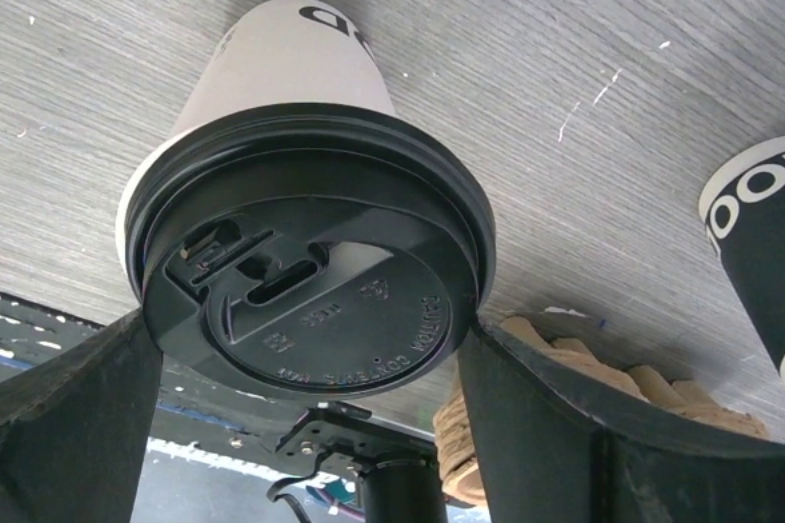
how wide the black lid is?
about 8.4 cm

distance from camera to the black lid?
about 11.4 cm

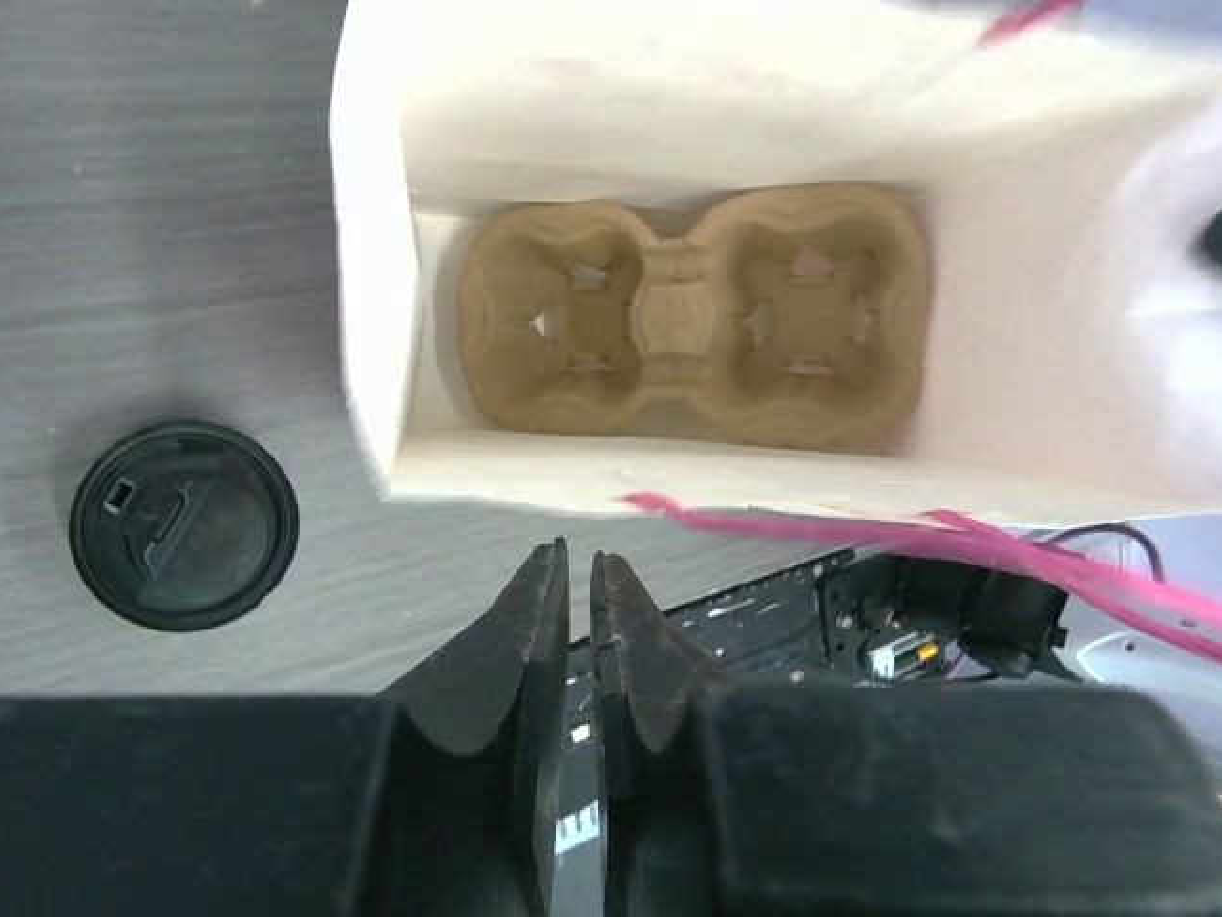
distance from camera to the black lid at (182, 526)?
about 37.0 cm

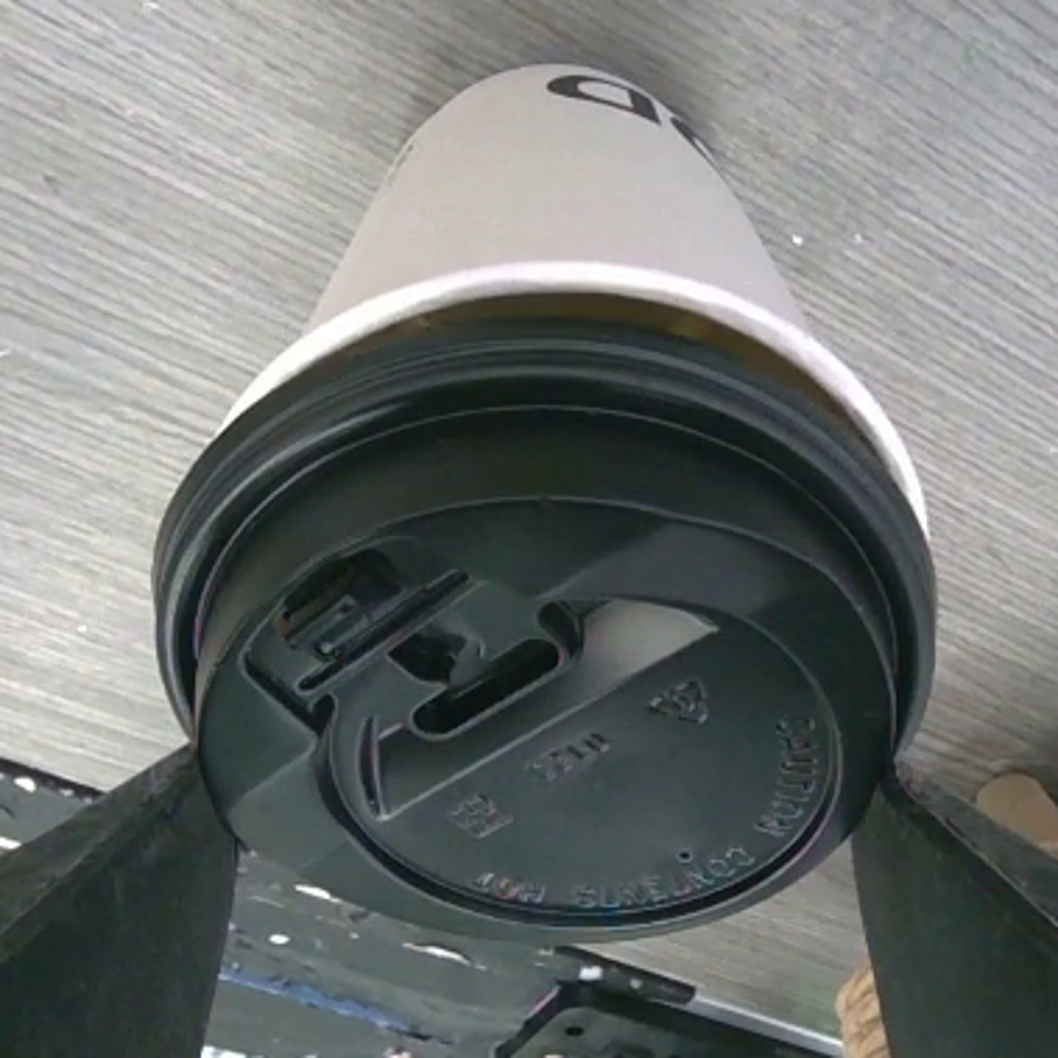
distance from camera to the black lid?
about 11.3 cm

